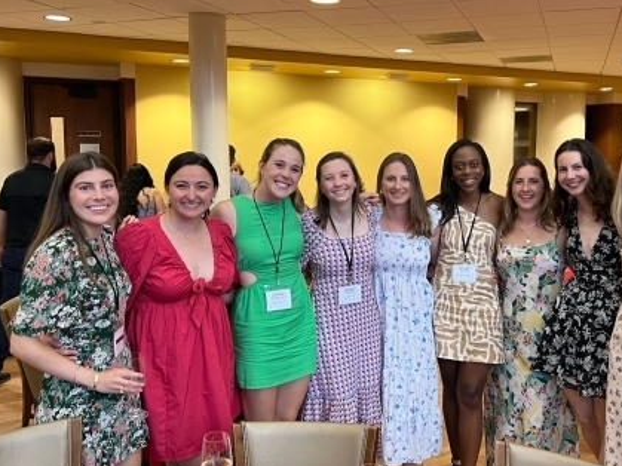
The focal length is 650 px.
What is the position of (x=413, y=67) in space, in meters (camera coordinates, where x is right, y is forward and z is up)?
(1.29, 8.06, 2.08)

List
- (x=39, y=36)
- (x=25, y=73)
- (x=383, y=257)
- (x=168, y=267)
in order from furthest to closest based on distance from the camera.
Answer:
1. (x=25, y=73)
2. (x=39, y=36)
3. (x=383, y=257)
4. (x=168, y=267)

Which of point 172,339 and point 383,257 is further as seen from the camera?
point 383,257

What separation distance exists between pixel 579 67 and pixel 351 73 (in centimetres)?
312

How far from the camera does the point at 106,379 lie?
201 centimetres

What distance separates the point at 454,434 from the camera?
3.04 m

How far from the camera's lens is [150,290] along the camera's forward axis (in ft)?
7.48

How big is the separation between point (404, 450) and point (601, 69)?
7.65 m

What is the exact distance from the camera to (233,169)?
22.4 ft

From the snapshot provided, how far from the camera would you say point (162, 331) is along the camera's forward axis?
2283 millimetres

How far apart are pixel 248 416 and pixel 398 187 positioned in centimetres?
112

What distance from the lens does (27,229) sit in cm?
503

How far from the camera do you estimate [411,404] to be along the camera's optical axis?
8.96 feet

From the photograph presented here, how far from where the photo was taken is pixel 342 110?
8974 millimetres

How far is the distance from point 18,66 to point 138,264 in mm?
5953

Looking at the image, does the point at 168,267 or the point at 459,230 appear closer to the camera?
the point at 168,267

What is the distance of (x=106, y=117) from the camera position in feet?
26.0

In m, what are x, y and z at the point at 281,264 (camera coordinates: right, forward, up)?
(-0.11, 2.54, -0.12)

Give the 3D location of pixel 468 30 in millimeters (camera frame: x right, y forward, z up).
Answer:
(1459, 5908, 1880)

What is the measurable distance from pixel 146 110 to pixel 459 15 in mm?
4039

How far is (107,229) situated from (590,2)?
4.01 m

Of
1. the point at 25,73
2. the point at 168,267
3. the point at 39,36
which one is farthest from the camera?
the point at 25,73

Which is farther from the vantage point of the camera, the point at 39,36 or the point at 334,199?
the point at 39,36
